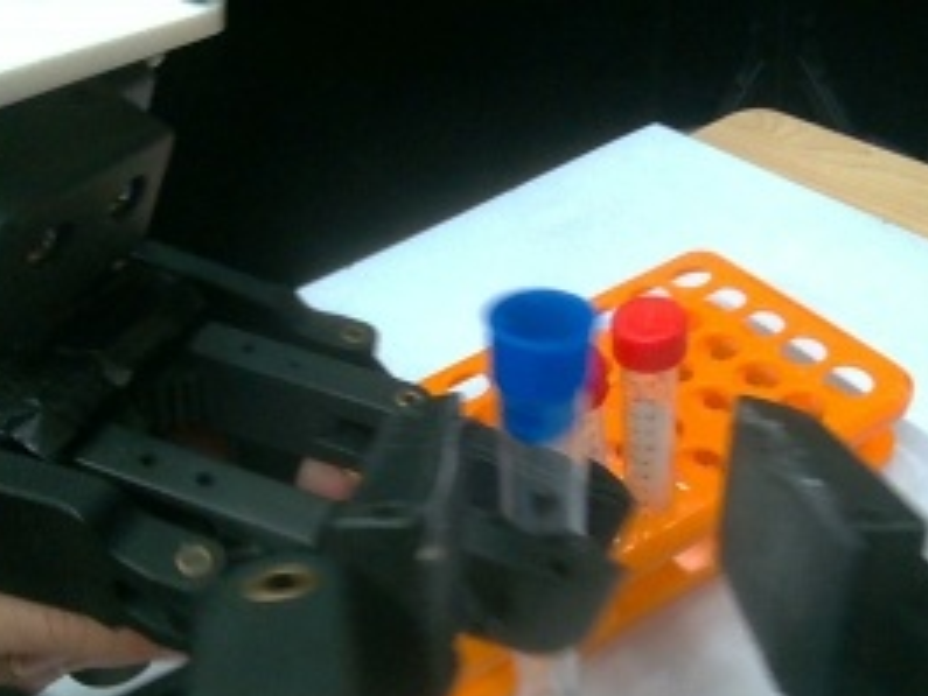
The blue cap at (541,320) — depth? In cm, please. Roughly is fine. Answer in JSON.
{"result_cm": 11}
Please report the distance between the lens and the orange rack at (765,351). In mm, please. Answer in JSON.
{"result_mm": 293}
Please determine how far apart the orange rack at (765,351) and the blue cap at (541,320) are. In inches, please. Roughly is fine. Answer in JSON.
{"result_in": 8}
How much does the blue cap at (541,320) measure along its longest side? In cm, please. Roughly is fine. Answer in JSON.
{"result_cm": 2}
